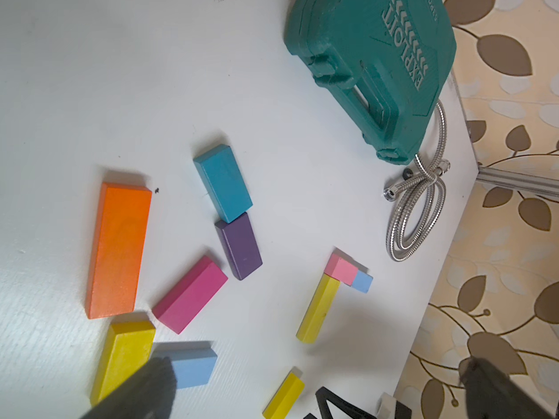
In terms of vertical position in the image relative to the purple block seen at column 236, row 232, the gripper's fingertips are further down.
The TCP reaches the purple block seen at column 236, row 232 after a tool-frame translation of 79 millimeters left, 61 millimeters down and 178 millimeters forward.
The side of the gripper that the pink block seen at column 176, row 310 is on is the left.
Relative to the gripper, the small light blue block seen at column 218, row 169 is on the left.
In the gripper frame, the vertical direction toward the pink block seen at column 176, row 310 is down.
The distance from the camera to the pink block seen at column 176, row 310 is 254 millimeters.
